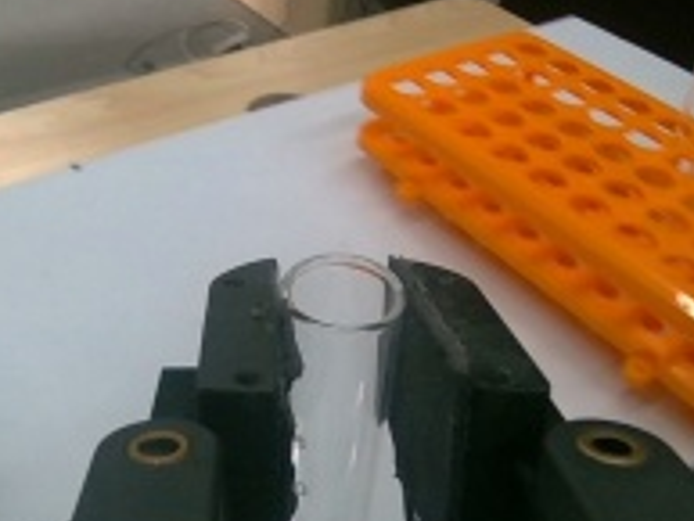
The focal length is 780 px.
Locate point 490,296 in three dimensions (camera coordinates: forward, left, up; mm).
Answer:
(356, -63, -16)

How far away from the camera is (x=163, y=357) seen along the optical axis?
0.995 feet

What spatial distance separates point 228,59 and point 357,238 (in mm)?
225

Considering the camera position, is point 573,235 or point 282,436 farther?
point 573,235

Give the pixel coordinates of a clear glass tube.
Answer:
[329, 461]

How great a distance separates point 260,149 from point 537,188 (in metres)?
0.155

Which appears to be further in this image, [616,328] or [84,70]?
[84,70]

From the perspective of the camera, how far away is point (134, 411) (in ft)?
0.921

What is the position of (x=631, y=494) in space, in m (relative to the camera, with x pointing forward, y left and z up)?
(0.069, -0.024, -0.020)

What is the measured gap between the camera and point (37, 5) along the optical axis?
6.802 ft

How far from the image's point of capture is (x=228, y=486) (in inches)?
3.20

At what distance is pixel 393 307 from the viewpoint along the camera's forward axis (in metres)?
0.103

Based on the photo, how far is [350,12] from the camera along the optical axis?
1.898 m

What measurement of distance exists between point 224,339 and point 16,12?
2.220m

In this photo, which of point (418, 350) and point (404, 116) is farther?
point (404, 116)

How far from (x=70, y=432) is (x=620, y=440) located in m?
0.233

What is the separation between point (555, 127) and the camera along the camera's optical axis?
1.248 feet

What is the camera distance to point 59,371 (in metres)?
0.289
